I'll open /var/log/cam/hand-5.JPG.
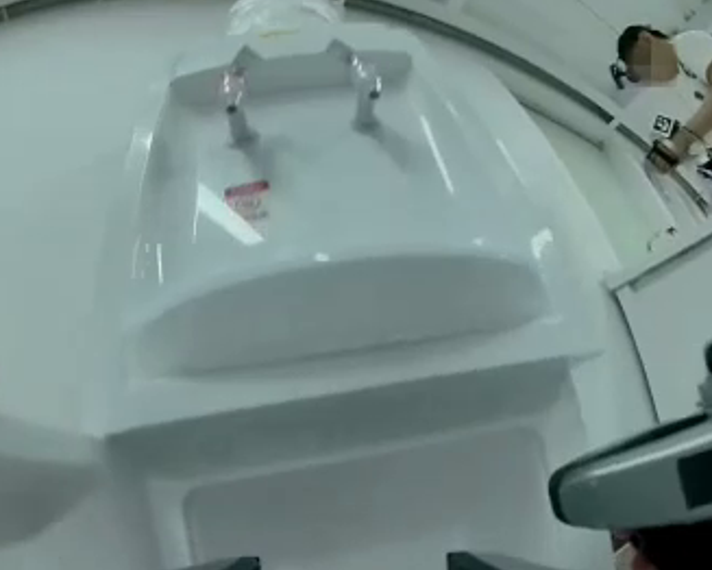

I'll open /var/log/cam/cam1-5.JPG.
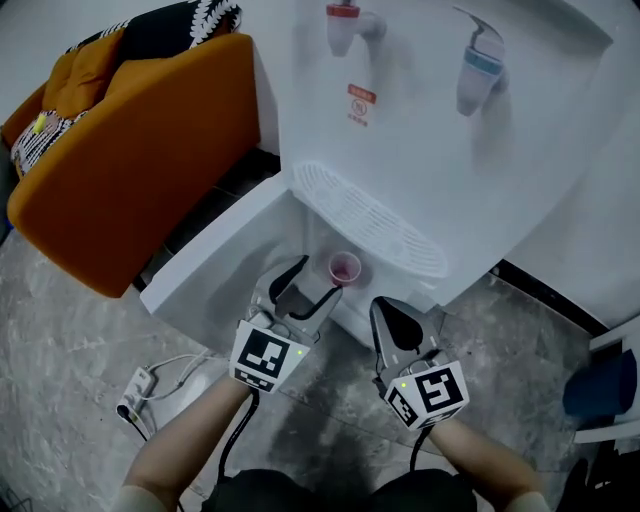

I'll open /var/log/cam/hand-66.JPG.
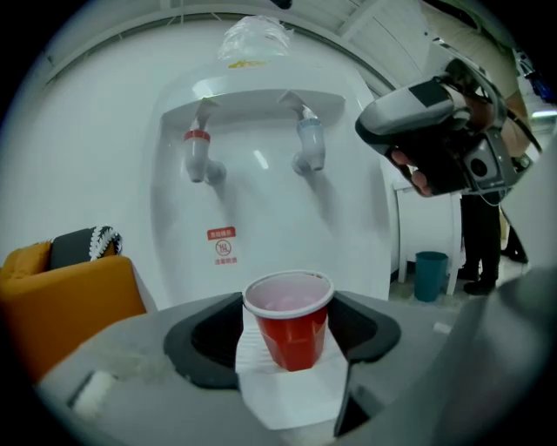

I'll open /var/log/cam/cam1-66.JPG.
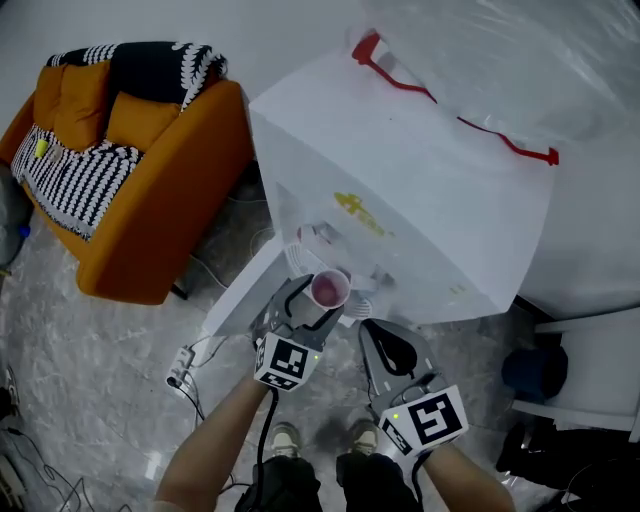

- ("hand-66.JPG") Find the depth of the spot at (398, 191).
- 833 mm
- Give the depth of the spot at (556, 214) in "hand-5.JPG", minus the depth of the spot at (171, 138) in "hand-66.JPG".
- 727 mm
